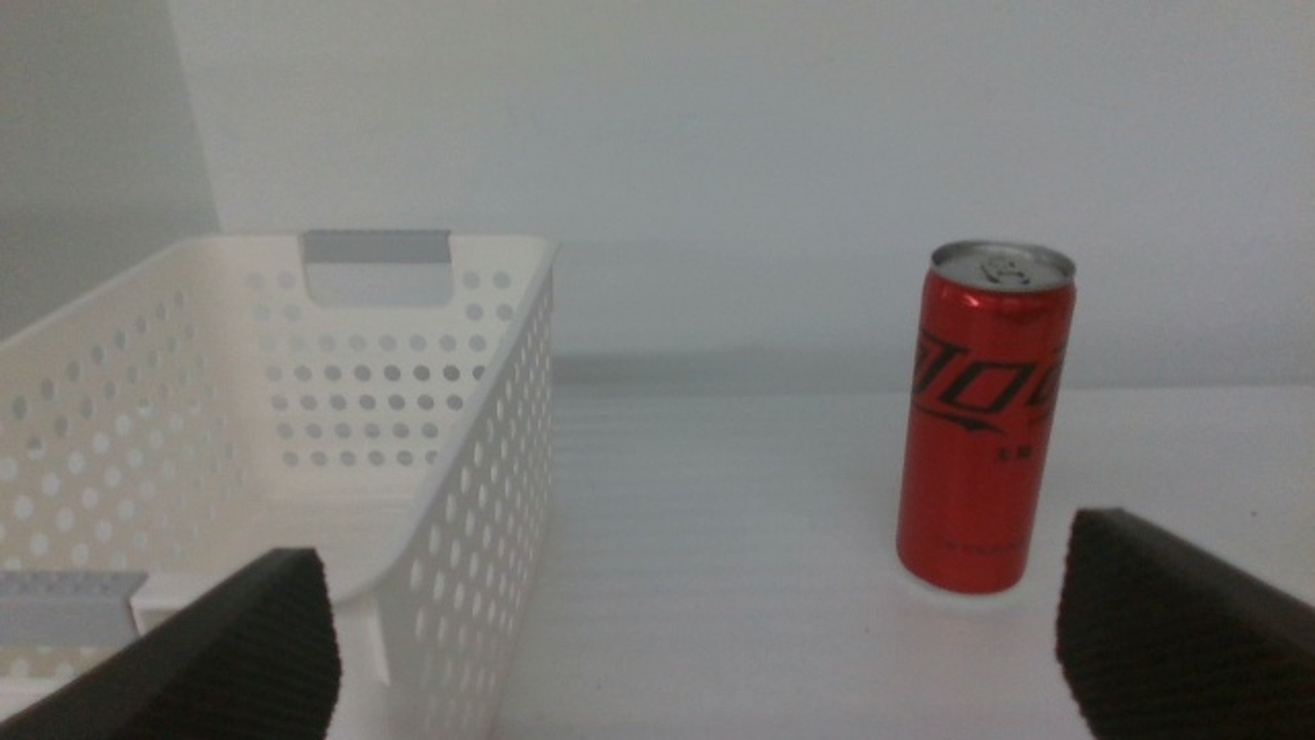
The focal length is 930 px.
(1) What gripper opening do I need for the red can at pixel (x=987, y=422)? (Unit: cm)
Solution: Approximately 5.4 cm.
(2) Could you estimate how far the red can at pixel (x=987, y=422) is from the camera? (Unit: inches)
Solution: Somewhere near 14.2 in.
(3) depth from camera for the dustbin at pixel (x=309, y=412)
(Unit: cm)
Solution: About 46.4 cm.
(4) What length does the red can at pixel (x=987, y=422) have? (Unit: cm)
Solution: Looks like 14.8 cm.
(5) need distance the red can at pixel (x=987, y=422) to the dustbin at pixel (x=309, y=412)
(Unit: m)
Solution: approx 0.319 m
